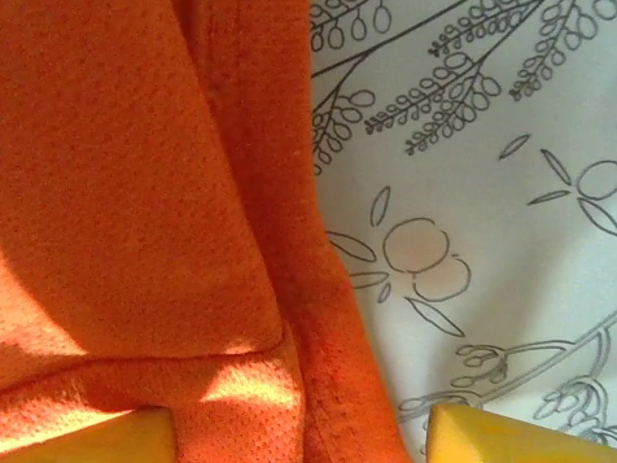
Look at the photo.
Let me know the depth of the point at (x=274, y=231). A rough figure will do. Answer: 8 cm
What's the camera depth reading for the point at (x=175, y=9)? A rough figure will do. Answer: 7 cm
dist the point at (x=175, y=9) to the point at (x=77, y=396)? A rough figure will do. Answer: 6 cm
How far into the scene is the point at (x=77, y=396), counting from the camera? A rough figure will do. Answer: 8 cm
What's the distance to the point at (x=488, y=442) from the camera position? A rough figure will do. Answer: 7 cm
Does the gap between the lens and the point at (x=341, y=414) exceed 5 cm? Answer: yes
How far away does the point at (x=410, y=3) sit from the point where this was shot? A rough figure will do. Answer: 7 cm
